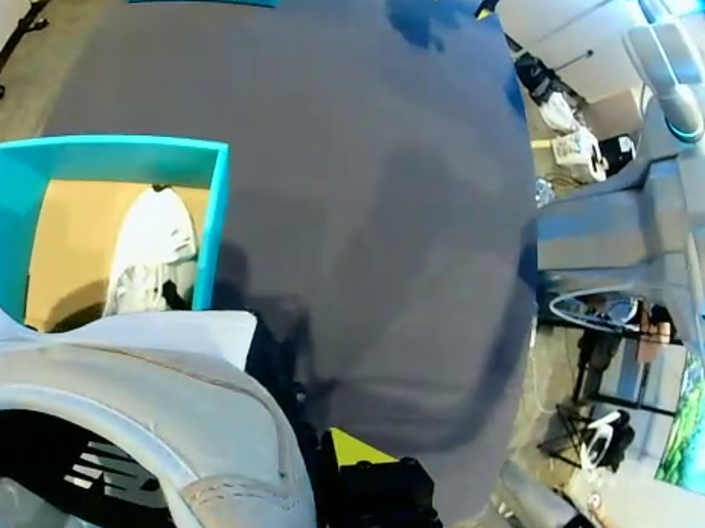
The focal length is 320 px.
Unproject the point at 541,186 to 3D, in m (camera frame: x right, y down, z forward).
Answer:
(0.894, -0.387, 1.301)

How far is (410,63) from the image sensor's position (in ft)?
1.856

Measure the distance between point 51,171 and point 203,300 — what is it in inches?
12.26

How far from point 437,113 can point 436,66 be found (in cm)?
14.0

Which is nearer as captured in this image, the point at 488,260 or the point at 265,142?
the point at 265,142

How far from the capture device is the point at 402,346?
49.6 cm

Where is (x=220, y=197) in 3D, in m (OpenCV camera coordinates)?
(-0.129, -0.070, 0.299)

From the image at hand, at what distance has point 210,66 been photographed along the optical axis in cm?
41.6

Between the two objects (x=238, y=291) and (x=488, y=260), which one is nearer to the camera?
(x=238, y=291)

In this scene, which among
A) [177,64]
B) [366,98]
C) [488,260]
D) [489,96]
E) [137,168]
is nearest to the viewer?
[137,168]

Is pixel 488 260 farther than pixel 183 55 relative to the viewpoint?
Yes

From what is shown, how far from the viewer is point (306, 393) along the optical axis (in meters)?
0.431

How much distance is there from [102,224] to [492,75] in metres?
0.888

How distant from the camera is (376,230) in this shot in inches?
19.43

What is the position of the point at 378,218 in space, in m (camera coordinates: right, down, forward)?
(0.041, -0.071, 0.497)

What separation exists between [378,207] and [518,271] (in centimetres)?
34.5

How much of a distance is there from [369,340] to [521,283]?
0.373 metres

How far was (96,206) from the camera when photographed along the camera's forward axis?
1.094 ft

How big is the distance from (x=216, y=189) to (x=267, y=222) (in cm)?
15.6

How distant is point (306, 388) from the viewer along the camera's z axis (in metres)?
0.432

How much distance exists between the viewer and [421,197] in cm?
53.2

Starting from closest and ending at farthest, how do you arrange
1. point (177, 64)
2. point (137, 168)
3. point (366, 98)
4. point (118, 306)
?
point (118, 306), point (137, 168), point (177, 64), point (366, 98)

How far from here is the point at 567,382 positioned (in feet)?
6.244
